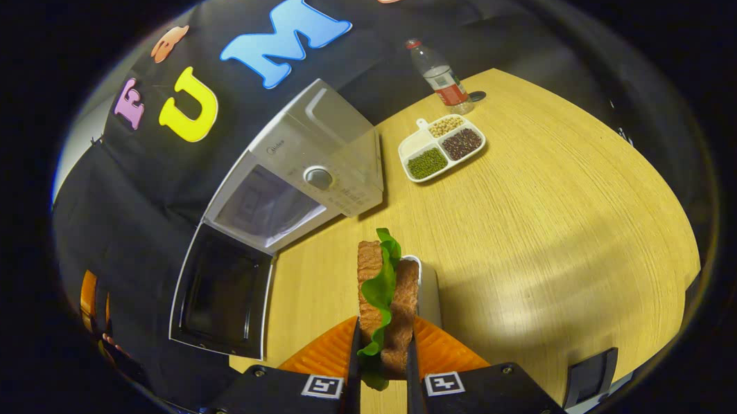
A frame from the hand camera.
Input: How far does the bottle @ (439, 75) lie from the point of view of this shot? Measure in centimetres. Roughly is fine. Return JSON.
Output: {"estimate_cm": 34}
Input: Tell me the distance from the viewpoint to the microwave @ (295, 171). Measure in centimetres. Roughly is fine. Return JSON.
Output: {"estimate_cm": 32}
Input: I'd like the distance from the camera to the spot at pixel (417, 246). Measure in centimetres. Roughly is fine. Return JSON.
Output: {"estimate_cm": 31}
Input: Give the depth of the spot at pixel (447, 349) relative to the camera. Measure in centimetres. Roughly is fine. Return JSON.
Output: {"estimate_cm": 8}
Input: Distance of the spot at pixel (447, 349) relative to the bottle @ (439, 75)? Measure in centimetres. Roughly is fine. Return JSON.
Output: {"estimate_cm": 46}
